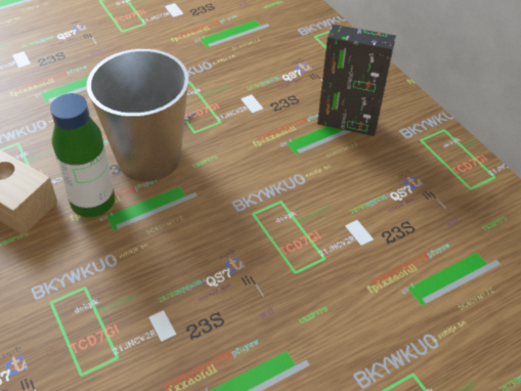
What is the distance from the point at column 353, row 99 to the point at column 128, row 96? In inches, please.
8.6
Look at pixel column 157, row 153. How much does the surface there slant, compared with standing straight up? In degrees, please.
8
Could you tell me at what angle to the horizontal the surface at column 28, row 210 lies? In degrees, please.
90
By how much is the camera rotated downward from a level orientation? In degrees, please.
50
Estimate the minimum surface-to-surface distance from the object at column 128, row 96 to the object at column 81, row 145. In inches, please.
0.3
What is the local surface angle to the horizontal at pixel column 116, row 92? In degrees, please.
82
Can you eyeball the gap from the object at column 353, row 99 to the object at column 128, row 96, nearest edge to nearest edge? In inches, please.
5.2
